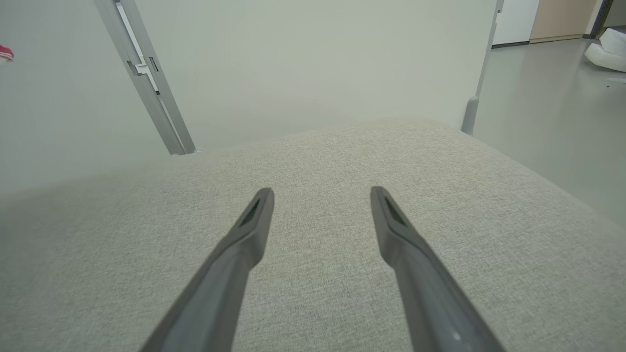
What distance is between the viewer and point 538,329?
0.469ft

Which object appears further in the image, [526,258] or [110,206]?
[110,206]

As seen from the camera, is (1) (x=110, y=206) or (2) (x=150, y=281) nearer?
(2) (x=150, y=281)

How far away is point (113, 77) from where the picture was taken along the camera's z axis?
0.583 m

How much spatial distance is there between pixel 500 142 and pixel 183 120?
157.2 centimetres

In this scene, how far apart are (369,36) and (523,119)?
5.046ft

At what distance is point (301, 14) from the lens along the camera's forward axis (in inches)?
23.57

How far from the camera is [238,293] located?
72mm

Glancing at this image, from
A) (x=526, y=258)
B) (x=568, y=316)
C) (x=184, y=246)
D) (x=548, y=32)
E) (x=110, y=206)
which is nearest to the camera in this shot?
(x=568, y=316)

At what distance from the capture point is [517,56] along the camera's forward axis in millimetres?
2812

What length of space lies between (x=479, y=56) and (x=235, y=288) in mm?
977

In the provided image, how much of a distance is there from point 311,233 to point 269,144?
215 millimetres

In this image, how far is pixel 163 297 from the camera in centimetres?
18.6

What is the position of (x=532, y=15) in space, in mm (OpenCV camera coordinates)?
(2539, -1852, 2638)

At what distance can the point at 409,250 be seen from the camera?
7.5 cm

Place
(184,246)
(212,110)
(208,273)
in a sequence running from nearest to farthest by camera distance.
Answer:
(208,273), (184,246), (212,110)

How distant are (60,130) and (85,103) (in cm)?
11.0

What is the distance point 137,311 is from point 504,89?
8.589 feet

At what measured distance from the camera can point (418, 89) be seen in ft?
2.539

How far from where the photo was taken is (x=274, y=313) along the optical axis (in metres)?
0.170

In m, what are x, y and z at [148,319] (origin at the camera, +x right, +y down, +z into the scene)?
(-0.121, 0.106, 0.174)

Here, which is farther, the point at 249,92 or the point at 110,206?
the point at 249,92

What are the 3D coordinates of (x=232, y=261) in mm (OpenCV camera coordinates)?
(-24, 26, 72)
